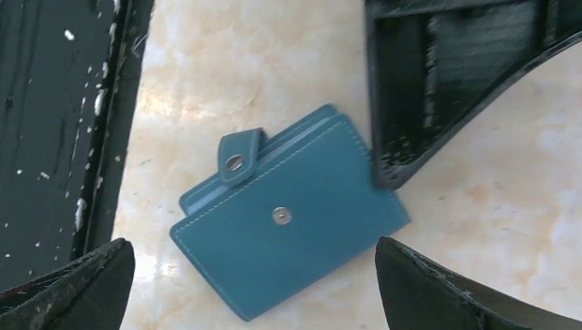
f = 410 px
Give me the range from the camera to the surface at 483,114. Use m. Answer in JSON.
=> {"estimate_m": 0.25}
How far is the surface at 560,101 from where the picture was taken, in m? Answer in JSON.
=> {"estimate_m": 0.26}
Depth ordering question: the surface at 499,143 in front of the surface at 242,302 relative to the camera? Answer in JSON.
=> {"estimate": false}
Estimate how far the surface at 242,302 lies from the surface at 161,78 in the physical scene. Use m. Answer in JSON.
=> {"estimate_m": 0.13}
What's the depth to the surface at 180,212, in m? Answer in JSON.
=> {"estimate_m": 0.23}
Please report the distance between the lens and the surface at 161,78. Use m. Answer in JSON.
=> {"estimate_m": 0.23}
